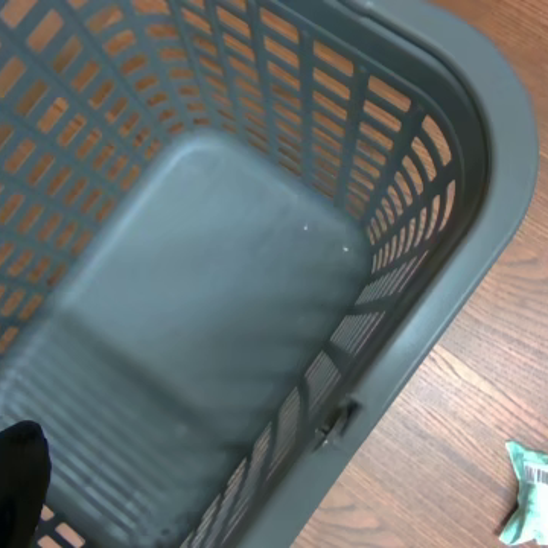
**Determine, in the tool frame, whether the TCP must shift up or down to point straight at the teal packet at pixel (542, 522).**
Down.

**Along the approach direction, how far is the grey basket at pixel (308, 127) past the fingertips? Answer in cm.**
29.1 centimetres forward.

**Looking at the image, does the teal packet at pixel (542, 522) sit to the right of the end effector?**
Yes

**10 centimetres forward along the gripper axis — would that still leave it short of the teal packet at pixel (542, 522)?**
Yes

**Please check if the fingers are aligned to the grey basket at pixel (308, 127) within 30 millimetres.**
Yes

